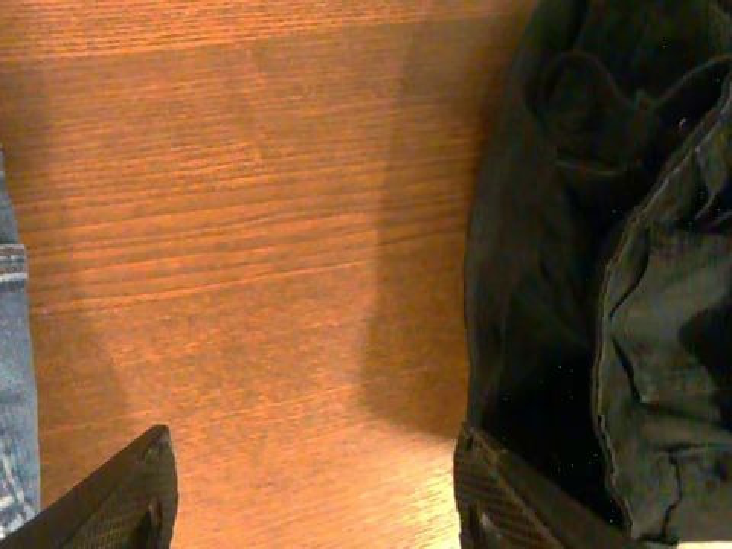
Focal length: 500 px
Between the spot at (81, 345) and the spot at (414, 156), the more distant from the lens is the spot at (414, 156).
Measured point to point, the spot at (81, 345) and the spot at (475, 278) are 16.5 centimetres apart.
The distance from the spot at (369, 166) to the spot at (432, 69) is 5.6 centimetres.
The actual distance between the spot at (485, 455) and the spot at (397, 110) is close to 18.1 centimetres.
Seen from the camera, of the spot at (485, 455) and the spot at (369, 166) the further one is the spot at (369, 166).
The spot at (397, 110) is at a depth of 22.8 centimetres.
